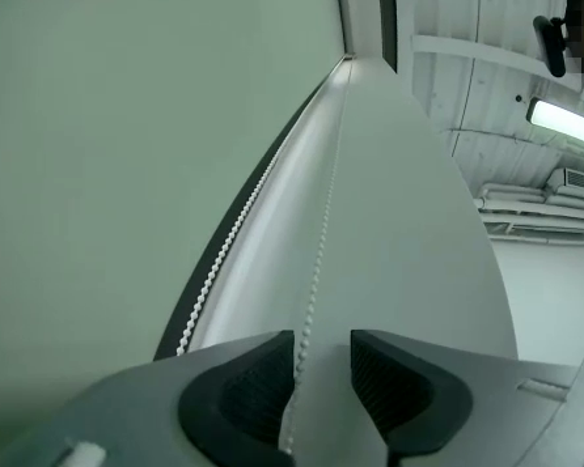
How much depth separates the surface at <343, 339> from the surface at <265, 237>?
Answer: approximately 7.5 cm
The surface at <406, 319> to the surface at <265, 237>, how far?
Answer: approximately 13.3 cm
How far does the surface at <461, 240> sit from the surface at <417, 181>?
Answer: approximately 6.4 cm
